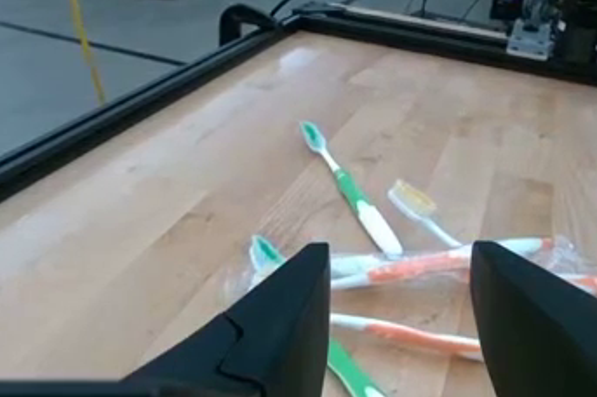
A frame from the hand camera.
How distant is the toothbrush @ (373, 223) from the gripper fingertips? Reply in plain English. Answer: About 272 mm straight-line.
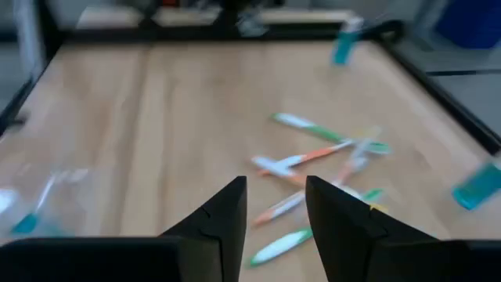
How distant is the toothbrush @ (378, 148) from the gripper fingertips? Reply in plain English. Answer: About 311 mm straight-line.
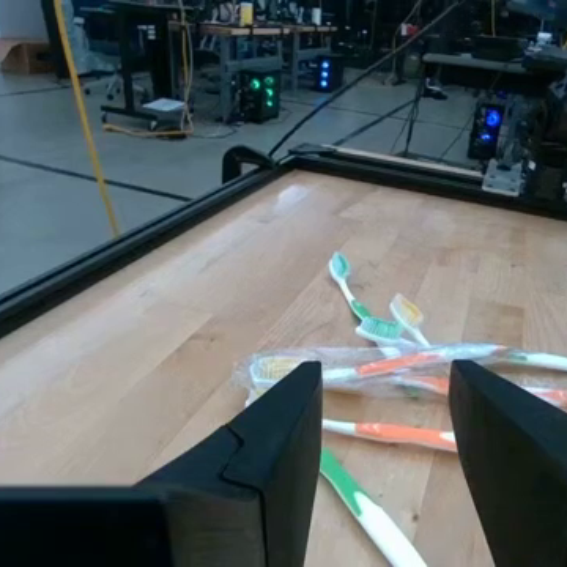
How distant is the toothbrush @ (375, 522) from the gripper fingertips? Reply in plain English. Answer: About 164 mm straight-line.
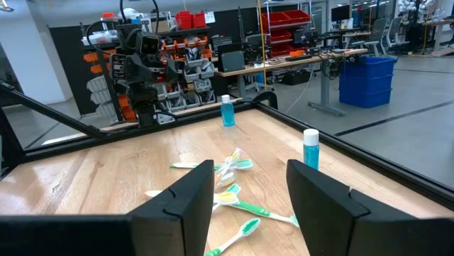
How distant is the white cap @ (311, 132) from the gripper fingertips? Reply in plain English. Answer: About 276 mm straight-line.
